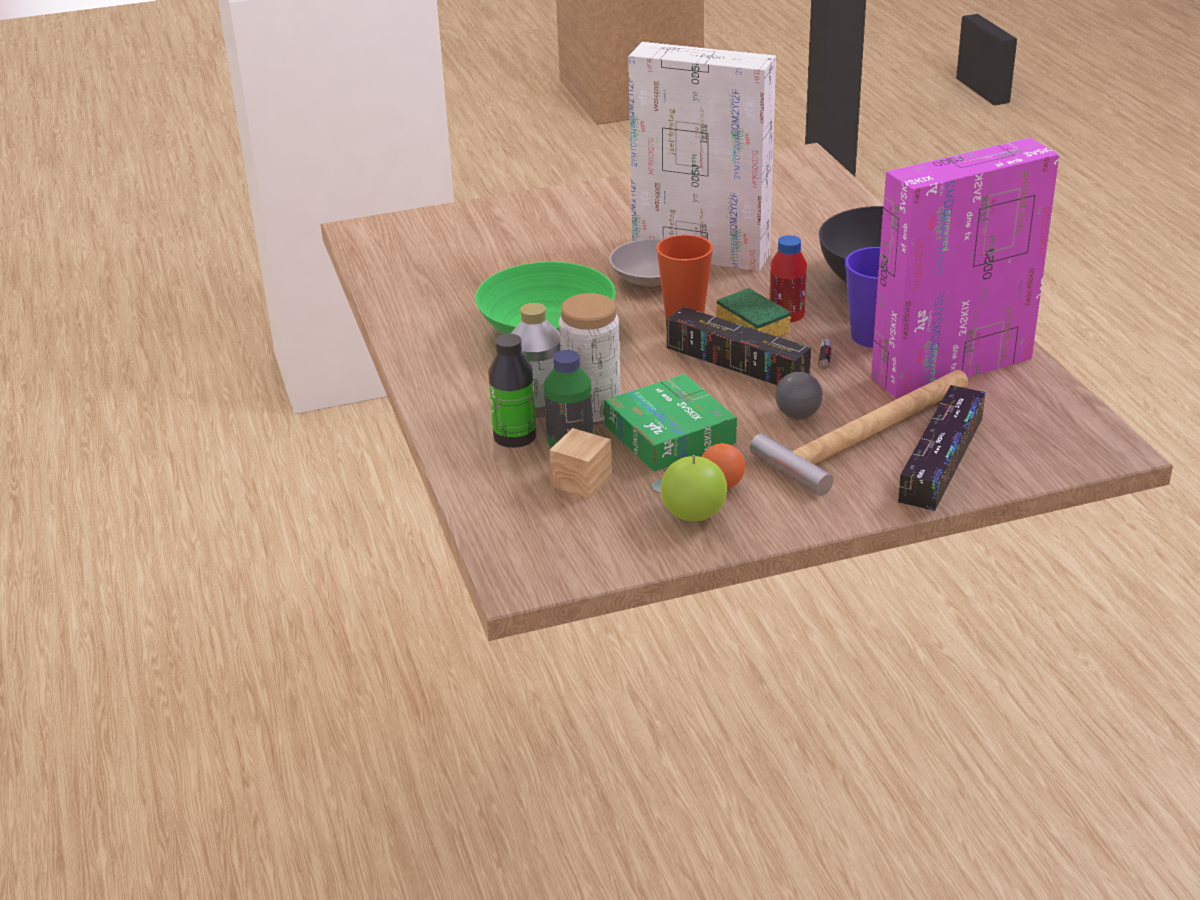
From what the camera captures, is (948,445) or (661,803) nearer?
(948,445)

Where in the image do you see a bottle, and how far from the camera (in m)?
(567,397), 1.899 m

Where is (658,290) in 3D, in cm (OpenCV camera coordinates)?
(8.0, -21.9, 226.5)

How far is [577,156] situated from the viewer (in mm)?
4771

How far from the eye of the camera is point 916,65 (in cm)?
528.5

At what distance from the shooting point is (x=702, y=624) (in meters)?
3.017

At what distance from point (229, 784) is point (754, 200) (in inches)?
51.04

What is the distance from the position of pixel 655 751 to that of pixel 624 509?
1008mm

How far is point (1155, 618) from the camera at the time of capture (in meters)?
2.994

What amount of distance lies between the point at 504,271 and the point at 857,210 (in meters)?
0.503

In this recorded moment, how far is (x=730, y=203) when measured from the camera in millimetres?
2259

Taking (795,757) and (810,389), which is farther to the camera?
(795,757)

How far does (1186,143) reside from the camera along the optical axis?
185.90 inches

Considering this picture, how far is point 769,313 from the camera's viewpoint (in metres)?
2.139

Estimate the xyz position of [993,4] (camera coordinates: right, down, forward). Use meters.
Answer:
(1.368, -1.548, 5.742)

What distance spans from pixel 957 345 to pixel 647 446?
419 mm

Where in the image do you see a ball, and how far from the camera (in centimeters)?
[798,395], 194.8 centimeters

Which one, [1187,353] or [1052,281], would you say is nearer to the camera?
[1187,353]

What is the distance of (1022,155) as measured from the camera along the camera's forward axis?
1929 millimetres
